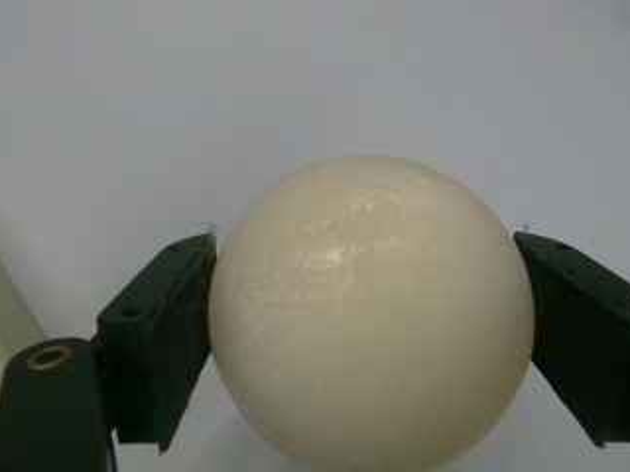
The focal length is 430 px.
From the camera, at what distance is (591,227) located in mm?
187

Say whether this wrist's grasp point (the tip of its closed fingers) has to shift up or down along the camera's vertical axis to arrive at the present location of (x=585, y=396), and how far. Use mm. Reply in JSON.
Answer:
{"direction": "down", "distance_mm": 21}

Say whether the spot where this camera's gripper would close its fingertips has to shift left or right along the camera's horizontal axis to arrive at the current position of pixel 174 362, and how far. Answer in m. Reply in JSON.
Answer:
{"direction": "left", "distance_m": 0.035}

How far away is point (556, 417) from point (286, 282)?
0.135 meters

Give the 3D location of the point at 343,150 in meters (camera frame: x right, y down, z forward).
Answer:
(0.014, -0.043, 0.213)

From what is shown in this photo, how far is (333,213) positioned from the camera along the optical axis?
7.9 cm

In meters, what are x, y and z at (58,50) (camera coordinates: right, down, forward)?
(-0.155, -0.112, 0.257)

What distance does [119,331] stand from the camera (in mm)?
65

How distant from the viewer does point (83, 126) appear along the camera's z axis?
0.752 ft

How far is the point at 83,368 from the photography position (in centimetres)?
6.2

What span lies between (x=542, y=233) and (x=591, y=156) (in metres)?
0.052

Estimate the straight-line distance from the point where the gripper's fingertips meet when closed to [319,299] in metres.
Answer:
0.041

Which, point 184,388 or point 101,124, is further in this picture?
point 101,124

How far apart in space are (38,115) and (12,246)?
8.0 cm

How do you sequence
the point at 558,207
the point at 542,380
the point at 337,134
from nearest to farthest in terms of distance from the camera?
the point at 542,380 < the point at 558,207 < the point at 337,134

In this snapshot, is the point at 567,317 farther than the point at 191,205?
No

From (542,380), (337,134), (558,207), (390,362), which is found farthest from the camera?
(337,134)

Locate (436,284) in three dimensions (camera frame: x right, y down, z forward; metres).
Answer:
(0.021, 0.008, 0.074)

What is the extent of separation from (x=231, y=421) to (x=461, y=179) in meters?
0.145

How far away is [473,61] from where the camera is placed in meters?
0.234

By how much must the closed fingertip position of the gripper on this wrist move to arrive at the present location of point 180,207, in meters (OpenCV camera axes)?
(-0.075, -0.021, 0.090)

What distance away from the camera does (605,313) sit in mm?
69

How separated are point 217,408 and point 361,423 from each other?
0.108 m

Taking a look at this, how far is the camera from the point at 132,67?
247mm

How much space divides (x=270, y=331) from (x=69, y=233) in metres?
0.167

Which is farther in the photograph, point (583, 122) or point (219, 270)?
point (583, 122)

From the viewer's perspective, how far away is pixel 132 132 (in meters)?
0.225
